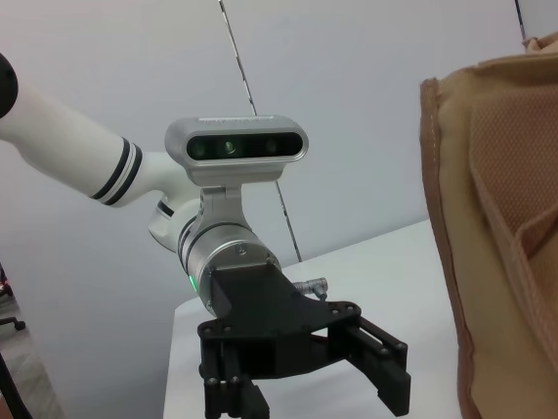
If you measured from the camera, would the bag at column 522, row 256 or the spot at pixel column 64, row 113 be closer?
The bag at column 522, row 256 is closer.

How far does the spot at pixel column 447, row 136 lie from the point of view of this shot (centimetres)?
Maybe 27.0 cm.

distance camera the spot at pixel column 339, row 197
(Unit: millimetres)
Somewhere near 856 mm.

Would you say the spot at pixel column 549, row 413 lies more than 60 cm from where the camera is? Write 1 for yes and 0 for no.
0

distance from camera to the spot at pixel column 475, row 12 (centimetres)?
83.9 cm, roughly.

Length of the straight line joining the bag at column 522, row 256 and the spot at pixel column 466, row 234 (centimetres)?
Best guess: 2.6 cm.

